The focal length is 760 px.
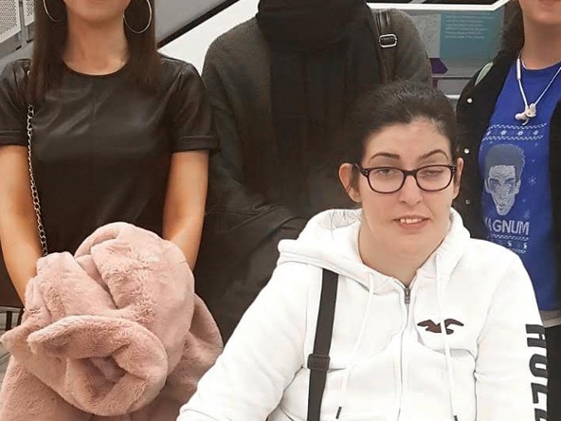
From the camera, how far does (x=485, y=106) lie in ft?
4.80

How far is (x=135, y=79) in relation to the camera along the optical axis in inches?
57.3

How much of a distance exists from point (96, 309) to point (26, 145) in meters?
0.39

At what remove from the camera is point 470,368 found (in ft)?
4.00

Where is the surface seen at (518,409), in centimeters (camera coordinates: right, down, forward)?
(38, 31, 118)

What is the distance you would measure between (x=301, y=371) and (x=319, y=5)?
2.21 feet

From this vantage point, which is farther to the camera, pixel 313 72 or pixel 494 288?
pixel 313 72

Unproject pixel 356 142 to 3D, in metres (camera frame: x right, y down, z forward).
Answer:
(0.13, -0.11, 1.26)

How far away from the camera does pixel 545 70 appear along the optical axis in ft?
4.58

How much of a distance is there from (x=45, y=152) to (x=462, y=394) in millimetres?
852

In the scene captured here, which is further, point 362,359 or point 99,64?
point 99,64

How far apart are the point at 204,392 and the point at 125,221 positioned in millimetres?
377

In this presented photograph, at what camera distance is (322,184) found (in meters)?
1.48

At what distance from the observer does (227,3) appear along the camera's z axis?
3869 millimetres

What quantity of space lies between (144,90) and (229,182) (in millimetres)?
235

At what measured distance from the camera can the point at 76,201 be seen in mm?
1443

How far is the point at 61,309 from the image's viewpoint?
125cm

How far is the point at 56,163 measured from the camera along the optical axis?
1.42 metres

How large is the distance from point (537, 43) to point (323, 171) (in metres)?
0.48

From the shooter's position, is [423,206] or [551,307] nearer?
[423,206]

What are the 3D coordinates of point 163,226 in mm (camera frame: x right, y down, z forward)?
(-224, 30, 1488)
